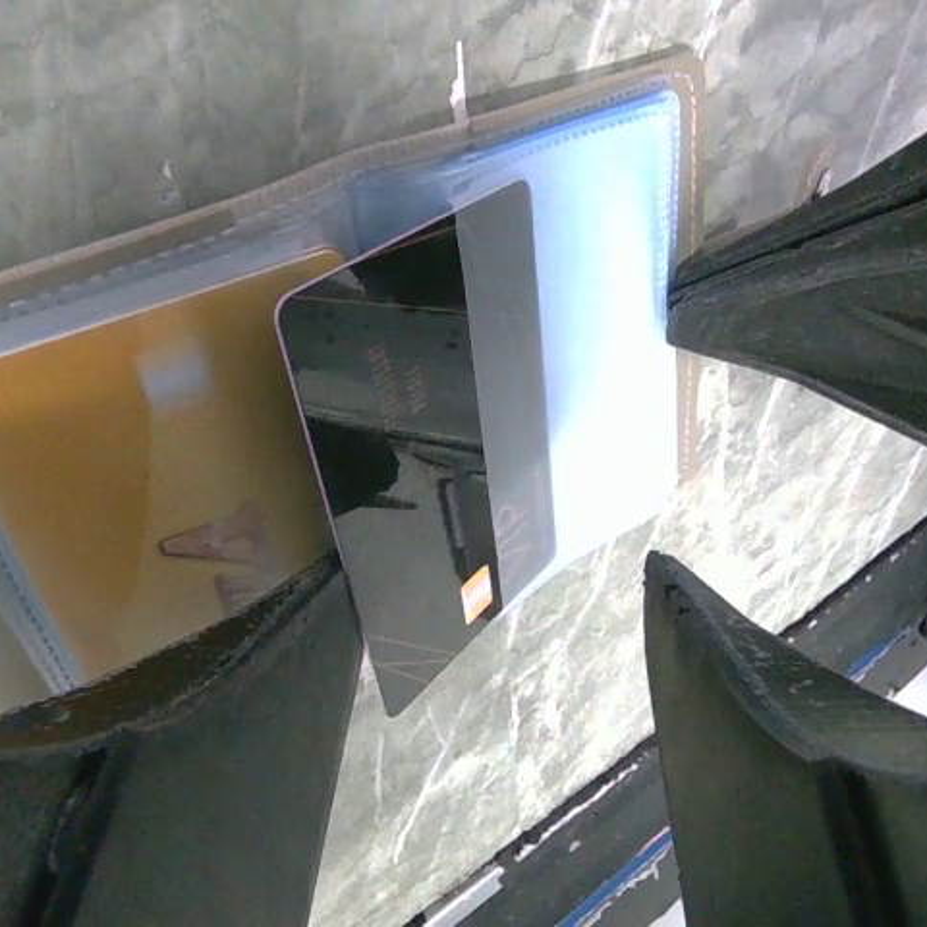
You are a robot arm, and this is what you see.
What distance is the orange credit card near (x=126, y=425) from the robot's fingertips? Approx. 6.6cm.
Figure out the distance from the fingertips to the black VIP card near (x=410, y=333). Approx. 4.5cm.
